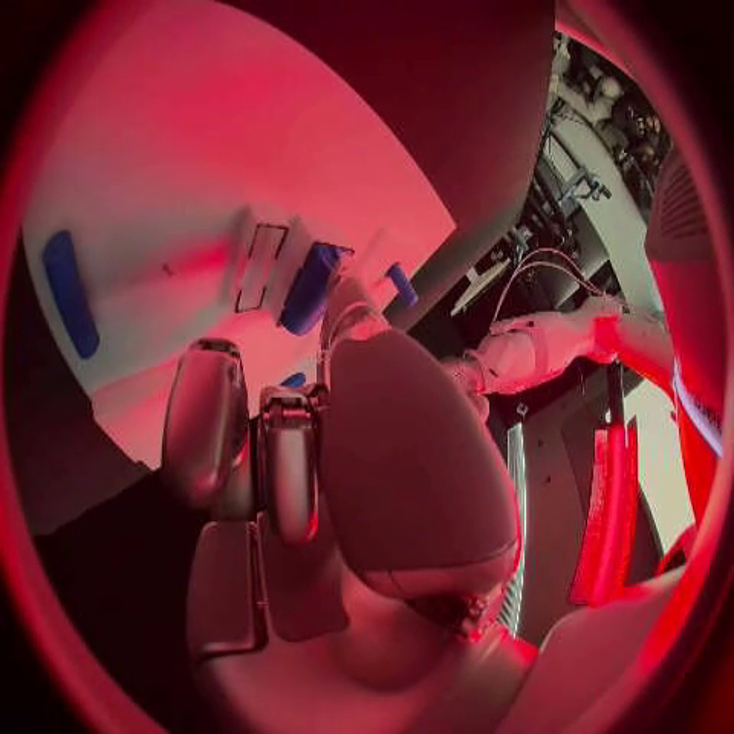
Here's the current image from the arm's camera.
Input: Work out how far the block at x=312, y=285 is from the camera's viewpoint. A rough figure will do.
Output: Approx. 13 centimetres
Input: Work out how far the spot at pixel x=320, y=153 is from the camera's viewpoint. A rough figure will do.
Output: Approx. 8 centimetres
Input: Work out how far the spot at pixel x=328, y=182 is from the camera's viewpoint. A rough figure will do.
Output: Approx. 10 centimetres
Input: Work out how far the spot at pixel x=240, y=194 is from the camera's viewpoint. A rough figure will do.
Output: Approx. 8 centimetres
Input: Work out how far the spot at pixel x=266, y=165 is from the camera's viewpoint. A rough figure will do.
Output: Approx. 7 centimetres
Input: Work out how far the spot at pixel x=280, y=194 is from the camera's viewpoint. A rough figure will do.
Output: Approx. 9 centimetres
